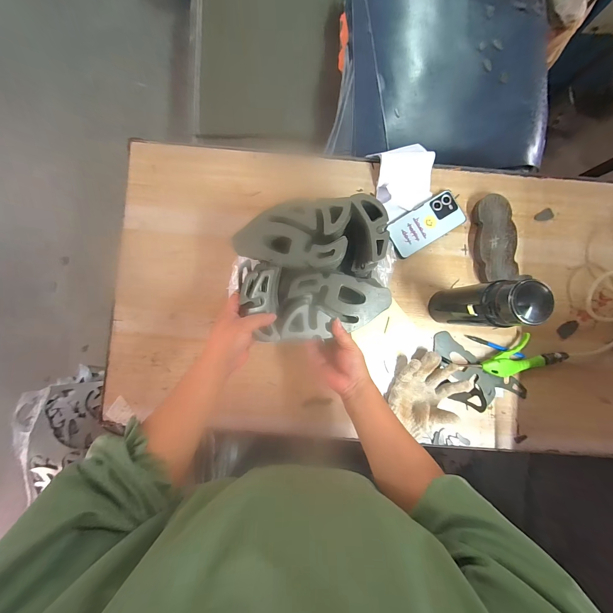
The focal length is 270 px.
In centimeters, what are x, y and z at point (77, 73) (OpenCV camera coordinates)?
(-121.9, -124.4, 141.5)

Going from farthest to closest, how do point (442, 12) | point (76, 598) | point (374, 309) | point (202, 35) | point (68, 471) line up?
1. point (202, 35)
2. point (442, 12)
3. point (374, 309)
4. point (68, 471)
5. point (76, 598)

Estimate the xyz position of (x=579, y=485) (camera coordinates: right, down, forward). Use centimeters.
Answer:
(82.0, 53.7, 79.8)

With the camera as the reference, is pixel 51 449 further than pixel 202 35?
No

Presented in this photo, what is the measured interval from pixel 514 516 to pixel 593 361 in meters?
0.777

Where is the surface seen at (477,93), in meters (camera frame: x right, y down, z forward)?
(0.547, -0.680, 0.849)

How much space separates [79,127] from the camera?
4.948ft

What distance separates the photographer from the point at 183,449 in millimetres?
326

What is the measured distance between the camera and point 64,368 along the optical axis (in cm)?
129.5

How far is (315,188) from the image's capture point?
0.599 meters

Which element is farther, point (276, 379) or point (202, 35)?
point (202, 35)

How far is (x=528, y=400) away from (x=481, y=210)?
0.425 m

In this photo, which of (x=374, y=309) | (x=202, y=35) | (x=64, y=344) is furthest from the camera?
(x=64, y=344)

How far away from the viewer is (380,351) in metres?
0.568

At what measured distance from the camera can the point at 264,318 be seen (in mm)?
414

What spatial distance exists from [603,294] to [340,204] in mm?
637

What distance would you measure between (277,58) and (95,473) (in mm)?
1429

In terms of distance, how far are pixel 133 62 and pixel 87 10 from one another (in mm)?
274

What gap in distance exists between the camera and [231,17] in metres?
0.990

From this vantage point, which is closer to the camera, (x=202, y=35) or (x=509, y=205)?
(x=509, y=205)

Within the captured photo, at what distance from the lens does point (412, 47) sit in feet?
2.809

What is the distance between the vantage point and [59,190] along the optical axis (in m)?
1.503

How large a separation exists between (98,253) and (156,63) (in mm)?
1055
